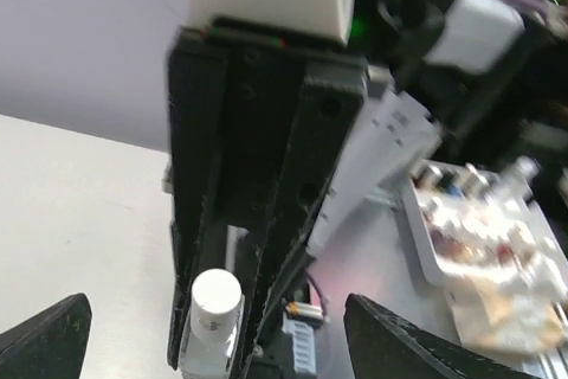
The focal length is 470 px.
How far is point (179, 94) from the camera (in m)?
0.166
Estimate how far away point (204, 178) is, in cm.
17.9
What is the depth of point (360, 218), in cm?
79.7
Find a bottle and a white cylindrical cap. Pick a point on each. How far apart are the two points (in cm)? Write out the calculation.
Bottle: pixel (212, 327), depth ≈ 15.7 cm
White cylindrical cap: pixel (217, 291), depth ≈ 14.9 cm
Offset in the image plane ≈ 1.3 cm
Depth offset = 15.7 − 14.9 = 0.8 cm
Straight-line distance = √(offset in the image plane² + depth offset²) = √(1.3² + 0.8²) = 1.5 cm
